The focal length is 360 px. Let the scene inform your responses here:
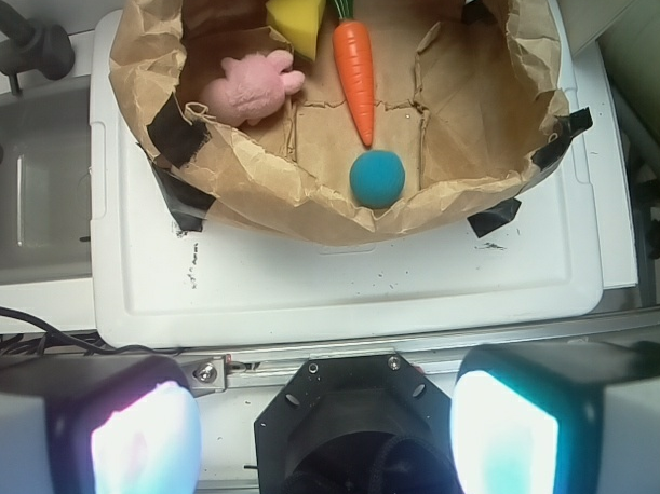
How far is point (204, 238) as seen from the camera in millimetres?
281

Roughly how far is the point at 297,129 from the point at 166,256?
5.76 inches

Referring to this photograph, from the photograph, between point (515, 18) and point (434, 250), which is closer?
point (515, 18)

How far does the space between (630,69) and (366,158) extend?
24.1 centimetres

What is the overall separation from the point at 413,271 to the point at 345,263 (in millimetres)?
53

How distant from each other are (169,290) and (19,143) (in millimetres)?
236

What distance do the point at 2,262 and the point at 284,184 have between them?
0.322 meters

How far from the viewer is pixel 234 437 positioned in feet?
0.885

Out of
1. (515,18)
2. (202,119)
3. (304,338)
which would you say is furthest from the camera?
(304,338)

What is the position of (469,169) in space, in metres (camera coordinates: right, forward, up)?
(0.110, 0.284, 0.061)

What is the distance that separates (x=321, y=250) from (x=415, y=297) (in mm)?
82

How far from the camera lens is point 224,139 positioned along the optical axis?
0.163 m

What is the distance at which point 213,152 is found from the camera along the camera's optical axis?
16.8cm

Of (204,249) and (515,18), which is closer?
(515,18)

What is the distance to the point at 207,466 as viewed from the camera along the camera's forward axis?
268mm

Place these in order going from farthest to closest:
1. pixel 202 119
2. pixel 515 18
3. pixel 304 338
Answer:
pixel 304 338
pixel 515 18
pixel 202 119

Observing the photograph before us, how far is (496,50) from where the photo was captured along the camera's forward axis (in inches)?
10.81

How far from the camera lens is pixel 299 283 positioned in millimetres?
279

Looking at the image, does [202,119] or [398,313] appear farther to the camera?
[398,313]

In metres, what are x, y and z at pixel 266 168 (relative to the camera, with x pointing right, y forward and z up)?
(-0.029, 0.163, 0.036)

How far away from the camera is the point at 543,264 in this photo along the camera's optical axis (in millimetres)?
285

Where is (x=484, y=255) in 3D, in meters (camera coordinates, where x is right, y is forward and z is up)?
(0.122, 0.284, -0.006)

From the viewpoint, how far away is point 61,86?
0.301m
